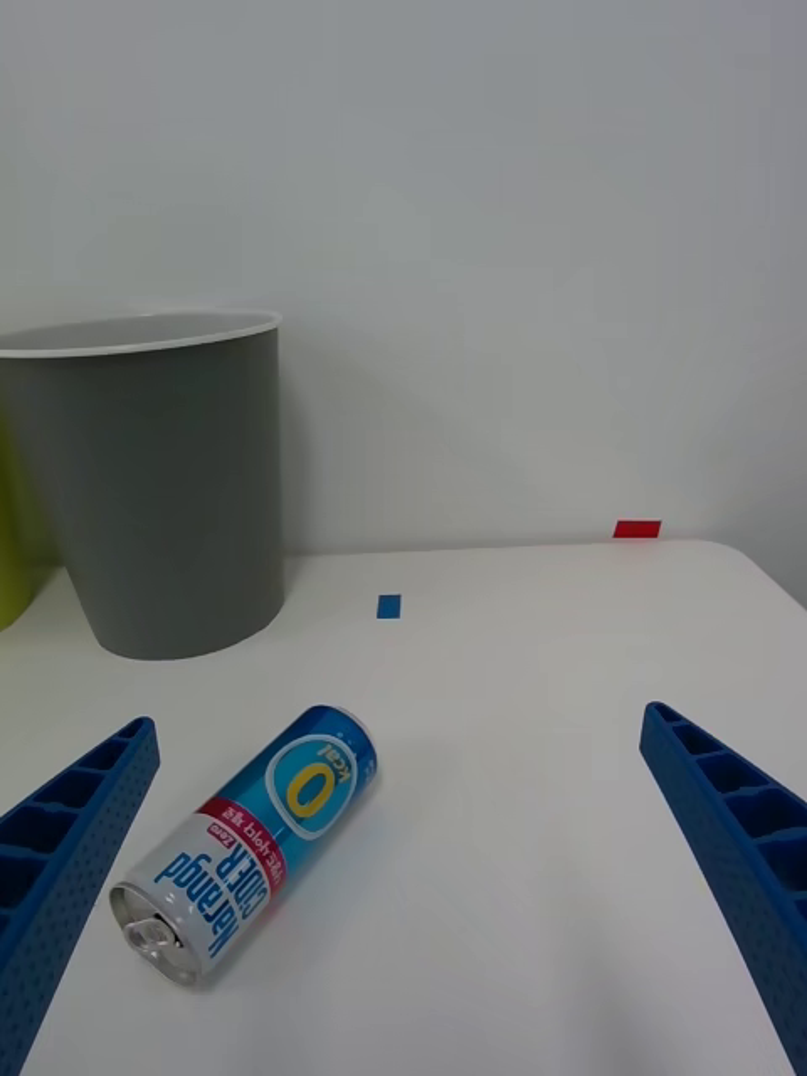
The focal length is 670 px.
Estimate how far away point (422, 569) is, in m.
0.610
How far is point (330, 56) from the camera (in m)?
0.479
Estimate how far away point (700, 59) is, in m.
0.483
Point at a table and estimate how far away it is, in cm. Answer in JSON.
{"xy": [505, 944], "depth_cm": 28.8}
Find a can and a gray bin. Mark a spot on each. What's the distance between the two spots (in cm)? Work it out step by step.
Can: pixel (253, 844), depth: about 28.6 cm
Gray bin: pixel (158, 486), depth: about 42.6 cm
Difference in the image plane: about 19.1 cm
Depth difference = 42.6 - 28.6 = 14.0 cm
Straight-line distance = sqrt(difference in the image plane^2 + depth difference^2) = sqrt(19.1^2 + 14.0^2) = 23.7 cm
